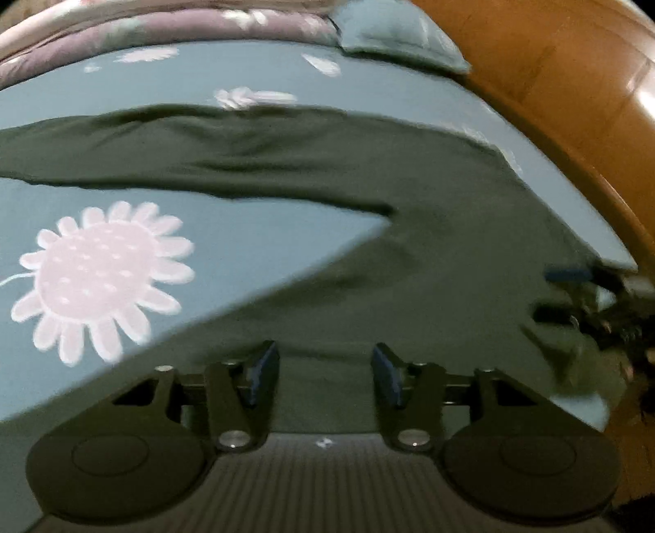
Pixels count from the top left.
Between the surface at [273, 323] and the surface at [242, 56], the one lying at greater depth is the surface at [242, 56].
The camera sees the surface at [359, 191] at a depth of 290 mm.
The camera is separated from the surface at [496, 378] by 82 mm.
The distance from the camera to the surface at [391, 323] is 195 mm.
Relative to the camera, the surface at [172, 223] sits at a depth of 210 mm.
From the lens, the surface at [341, 391] is about 158 mm away.
